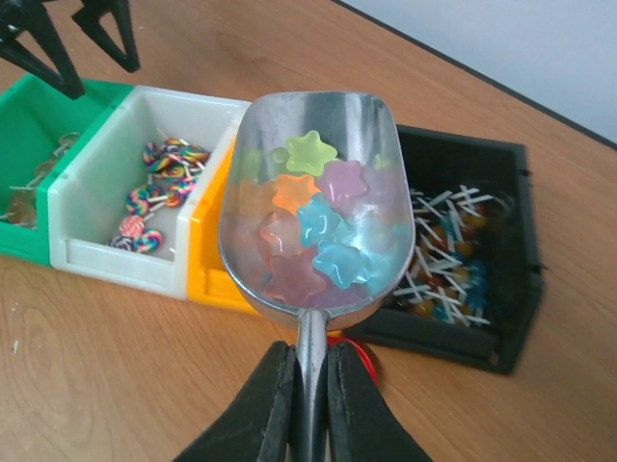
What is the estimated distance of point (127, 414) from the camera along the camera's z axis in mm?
270

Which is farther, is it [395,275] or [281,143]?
[281,143]

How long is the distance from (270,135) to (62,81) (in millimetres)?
287

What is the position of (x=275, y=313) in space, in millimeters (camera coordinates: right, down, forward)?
(-9, 22, 102)

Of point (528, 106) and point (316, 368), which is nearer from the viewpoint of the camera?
point (316, 368)

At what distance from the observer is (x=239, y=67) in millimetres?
519

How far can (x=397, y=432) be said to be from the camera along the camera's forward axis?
5.6cm

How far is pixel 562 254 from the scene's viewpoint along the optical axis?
34.3 centimetres

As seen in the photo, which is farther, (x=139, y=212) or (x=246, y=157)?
(x=139, y=212)

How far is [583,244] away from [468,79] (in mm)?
263

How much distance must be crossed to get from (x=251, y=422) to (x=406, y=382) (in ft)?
0.82

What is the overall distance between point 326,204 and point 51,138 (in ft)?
1.33

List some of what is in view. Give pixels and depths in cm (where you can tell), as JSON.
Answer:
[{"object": "orange bin", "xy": [217, 261]}, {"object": "silver scoop", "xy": [281, 126], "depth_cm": 14.4}, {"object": "black bin", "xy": [482, 290], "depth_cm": 31.1}]

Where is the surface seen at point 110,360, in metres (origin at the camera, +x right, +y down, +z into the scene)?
(-0.155, 0.102, 0.293)

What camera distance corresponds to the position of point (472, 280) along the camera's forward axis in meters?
0.32

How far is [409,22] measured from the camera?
1.909 ft

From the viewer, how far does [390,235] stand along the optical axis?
0.12 m

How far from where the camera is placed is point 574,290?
0.32 m
